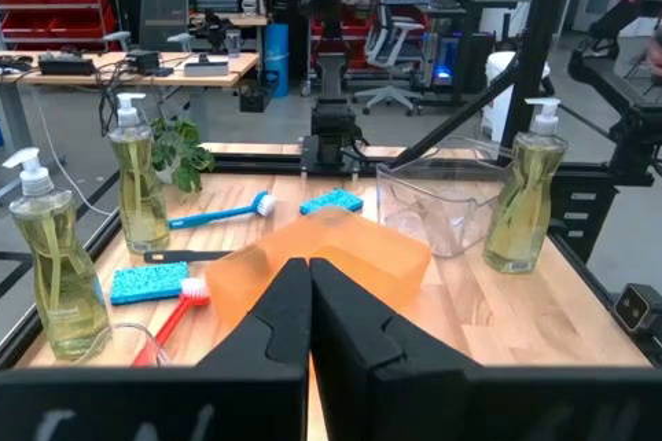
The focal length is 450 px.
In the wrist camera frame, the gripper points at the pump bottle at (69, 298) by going down.
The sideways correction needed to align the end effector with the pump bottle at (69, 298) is 23.1 cm left.
